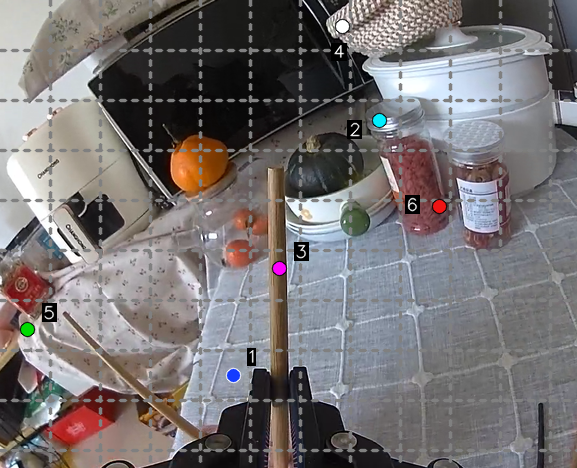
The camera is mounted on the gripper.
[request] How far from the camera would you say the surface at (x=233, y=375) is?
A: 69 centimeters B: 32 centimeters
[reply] B: 32 centimeters
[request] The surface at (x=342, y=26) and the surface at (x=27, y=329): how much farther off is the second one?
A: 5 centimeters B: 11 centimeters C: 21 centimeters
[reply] C: 21 centimeters
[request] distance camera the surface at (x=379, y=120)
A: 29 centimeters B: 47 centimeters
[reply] A: 29 centimeters
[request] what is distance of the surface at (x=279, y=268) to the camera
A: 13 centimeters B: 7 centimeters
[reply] A: 13 centimeters
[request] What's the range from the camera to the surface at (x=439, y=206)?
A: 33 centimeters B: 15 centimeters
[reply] A: 33 centimeters
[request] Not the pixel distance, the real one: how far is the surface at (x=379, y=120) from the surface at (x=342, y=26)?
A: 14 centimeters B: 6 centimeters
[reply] A: 14 centimeters
